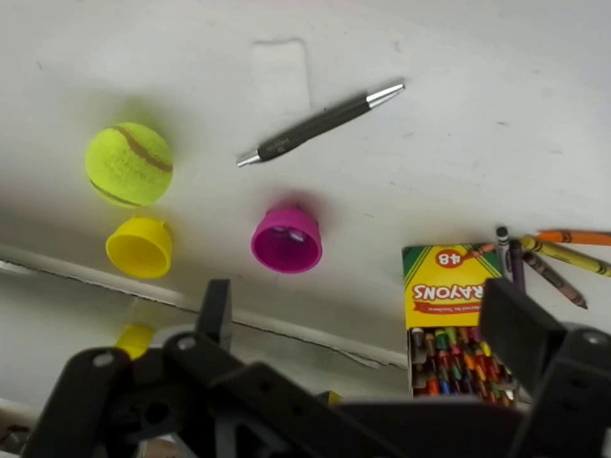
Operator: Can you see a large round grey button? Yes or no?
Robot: No.
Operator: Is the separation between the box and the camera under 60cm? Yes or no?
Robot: Yes.
